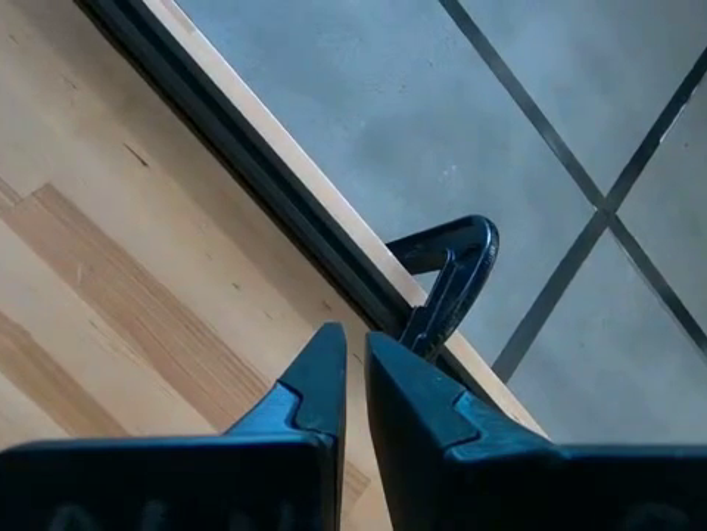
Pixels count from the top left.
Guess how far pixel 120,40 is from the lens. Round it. About 9 inches
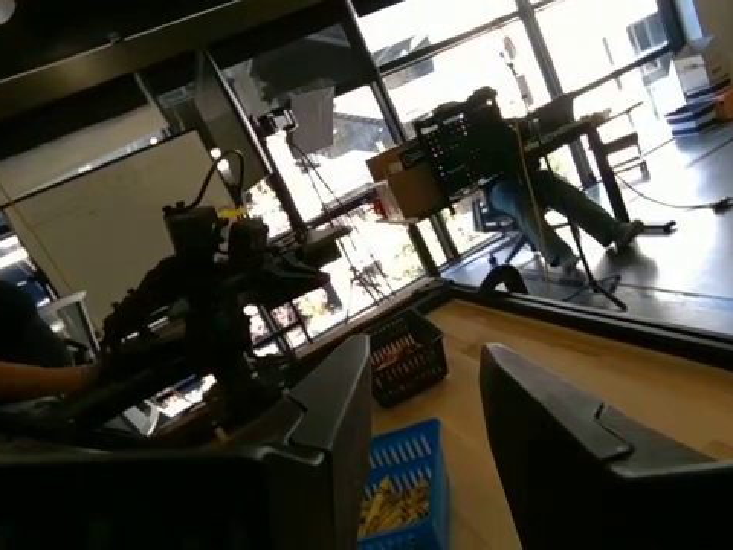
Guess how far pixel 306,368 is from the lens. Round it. About 31 inches
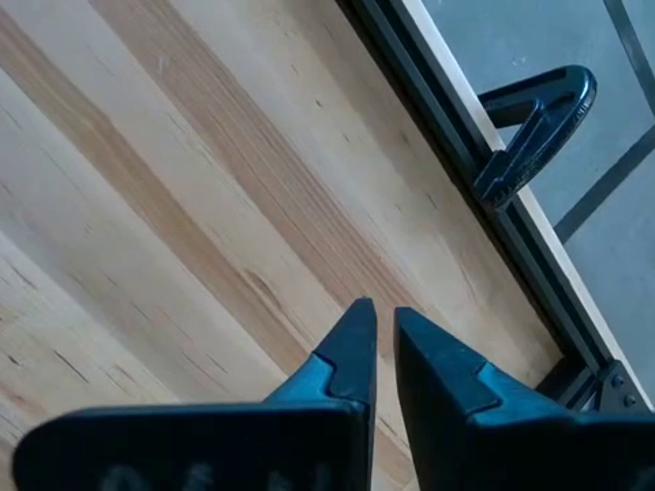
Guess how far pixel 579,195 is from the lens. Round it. About 55 inches
